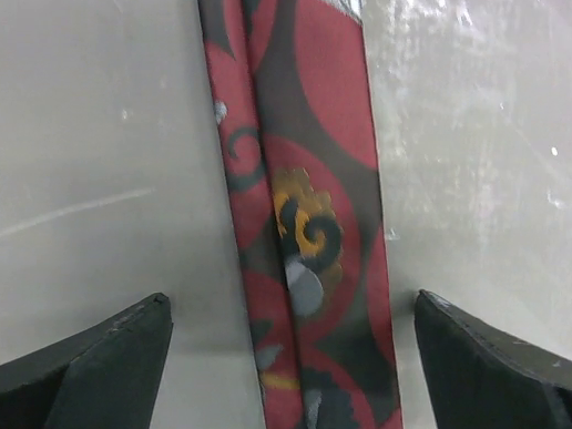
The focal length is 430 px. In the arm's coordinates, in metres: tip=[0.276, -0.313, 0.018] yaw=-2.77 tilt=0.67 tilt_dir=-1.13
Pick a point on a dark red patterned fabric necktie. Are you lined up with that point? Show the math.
Dark red patterned fabric necktie: pixel (284, 47)
Going straight down, the gripper lands at: (291, 303)
Gap right in the picture ≈ -0.001 m
Gap up in the picture ≈ 0.081 m
Picture right, in the arm's axes = (cos(yaw), sin(yaw)) = (cos(-2.77), sin(-2.77)) = (-0.932, -0.363)
Picture up, in the arm's axes = (-sin(yaw), cos(yaw)) = (0.363, -0.932)
Move = gap right * picture right + gap up * picture up = -0.001 * (-0.932, -0.363) + 0.081 * (0.363, -0.932) = (0.030, -0.075) m
Target = tip + move = (0.276, -0.313) + (0.030, -0.075) = (0.306, -0.388) m
Length of the move = sqrt(0.030^2 + (-0.075)^2) = 0.081 m
Lined up (within 0.02 m)? 0.081 >= 0.02, so no
